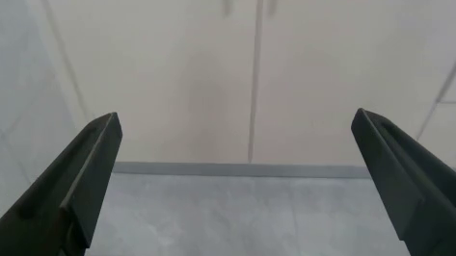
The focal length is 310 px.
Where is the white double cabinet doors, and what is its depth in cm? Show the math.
Location: (169, 64)
Edge pixels: (69, 62), (454, 62)
Apparent span = 454 - 69 = 385 px
Physical span ≈ 77.8 cm
Distance from the camera = focal length · physical span / apparent span = 310 · 77.8 / 385 = 62.6 cm
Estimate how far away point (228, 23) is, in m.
0.579
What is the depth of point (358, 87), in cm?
65.4
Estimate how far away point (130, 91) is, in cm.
69.3
